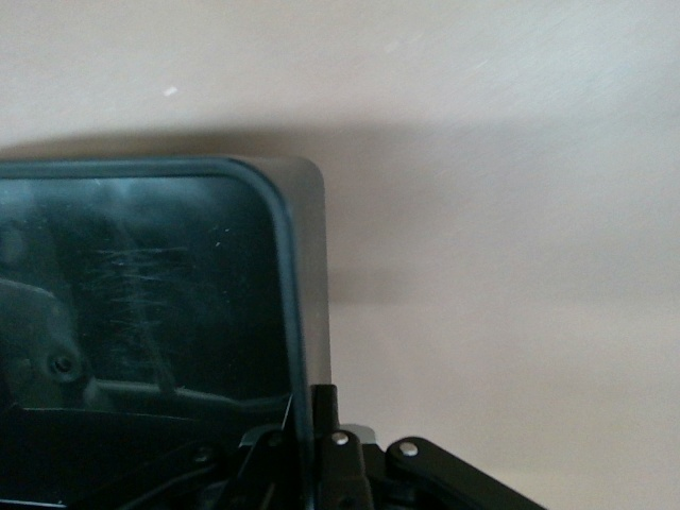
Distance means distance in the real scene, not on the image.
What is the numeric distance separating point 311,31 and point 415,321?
185 mm

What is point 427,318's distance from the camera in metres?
0.273

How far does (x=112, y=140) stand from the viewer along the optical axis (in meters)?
0.246

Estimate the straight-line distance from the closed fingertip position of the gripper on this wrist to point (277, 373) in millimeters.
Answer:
64

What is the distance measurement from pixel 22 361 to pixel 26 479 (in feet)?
0.206

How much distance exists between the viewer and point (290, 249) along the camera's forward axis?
10.8 cm

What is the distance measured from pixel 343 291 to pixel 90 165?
0.564ft

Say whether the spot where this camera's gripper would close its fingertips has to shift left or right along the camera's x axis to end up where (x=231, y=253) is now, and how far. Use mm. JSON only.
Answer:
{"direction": "left", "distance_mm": 44}

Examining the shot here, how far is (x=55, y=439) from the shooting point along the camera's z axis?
229 millimetres

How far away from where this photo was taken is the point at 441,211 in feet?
0.813

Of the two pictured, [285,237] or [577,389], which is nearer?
[285,237]

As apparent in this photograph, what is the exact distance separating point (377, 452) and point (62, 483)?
19.5 cm

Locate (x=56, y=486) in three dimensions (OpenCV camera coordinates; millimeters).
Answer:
(-150, 120, 213)

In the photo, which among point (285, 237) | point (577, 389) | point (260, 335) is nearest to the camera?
point (285, 237)

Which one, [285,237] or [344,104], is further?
[344,104]

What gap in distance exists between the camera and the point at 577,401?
0.284 metres

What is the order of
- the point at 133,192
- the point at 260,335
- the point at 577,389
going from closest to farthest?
the point at 133,192, the point at 260,335, the point at 577,389

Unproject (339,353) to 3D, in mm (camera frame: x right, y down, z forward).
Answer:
(-2, 67, 286)

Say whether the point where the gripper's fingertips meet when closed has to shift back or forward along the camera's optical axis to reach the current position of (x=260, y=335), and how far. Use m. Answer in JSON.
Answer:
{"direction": "forward", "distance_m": 0.053}

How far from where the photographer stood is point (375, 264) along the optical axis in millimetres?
263

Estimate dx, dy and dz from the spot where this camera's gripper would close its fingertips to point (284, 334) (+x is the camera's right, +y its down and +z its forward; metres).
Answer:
(-0.020, -0.019, 0.050)

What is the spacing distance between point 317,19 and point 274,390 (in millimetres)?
200

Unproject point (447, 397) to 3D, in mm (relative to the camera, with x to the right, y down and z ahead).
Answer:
(75, 101, 292)

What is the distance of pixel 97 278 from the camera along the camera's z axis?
215mm

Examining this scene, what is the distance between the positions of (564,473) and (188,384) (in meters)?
0.278

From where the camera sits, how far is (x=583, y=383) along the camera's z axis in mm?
279

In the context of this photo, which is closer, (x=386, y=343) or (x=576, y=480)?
(x=386, y=343)
